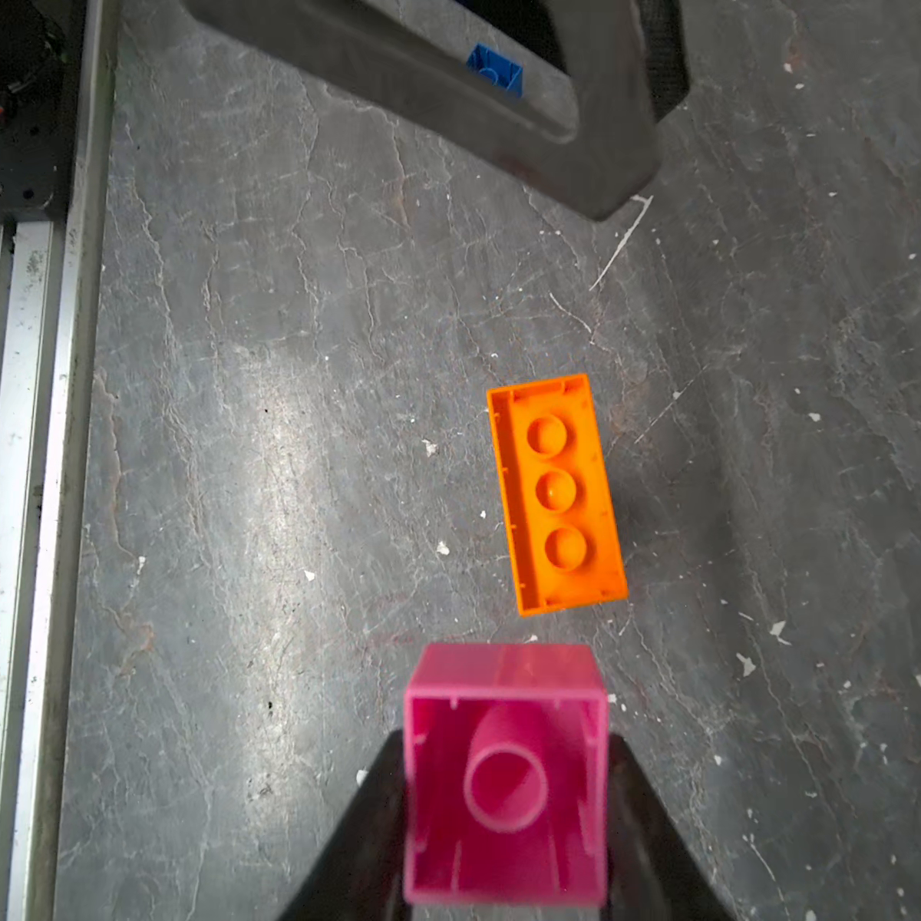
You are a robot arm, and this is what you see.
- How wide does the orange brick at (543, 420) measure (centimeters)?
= 3
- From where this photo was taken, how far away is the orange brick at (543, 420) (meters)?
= 0.16
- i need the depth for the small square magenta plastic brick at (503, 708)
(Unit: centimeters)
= 9
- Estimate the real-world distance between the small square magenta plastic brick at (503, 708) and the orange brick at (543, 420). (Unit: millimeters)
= 90
